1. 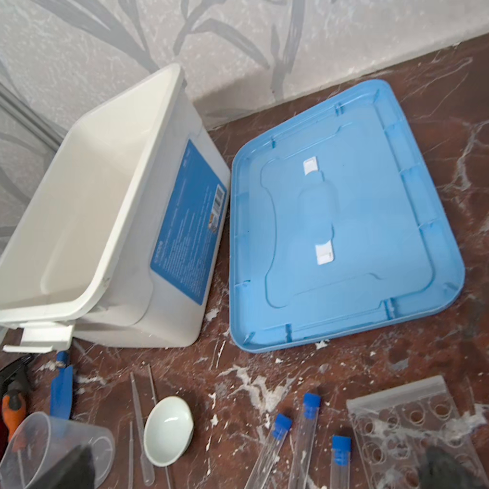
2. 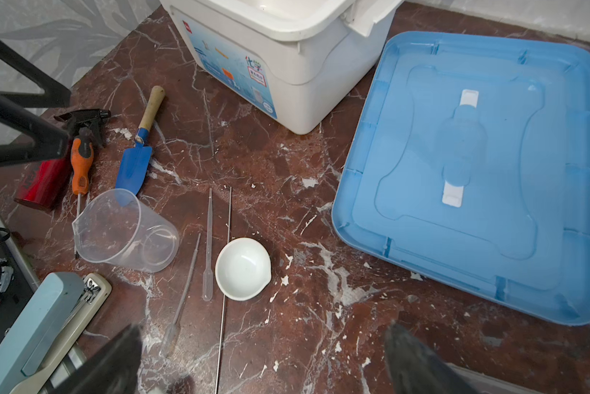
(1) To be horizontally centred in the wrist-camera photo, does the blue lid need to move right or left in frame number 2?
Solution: left
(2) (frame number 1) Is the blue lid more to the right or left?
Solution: right
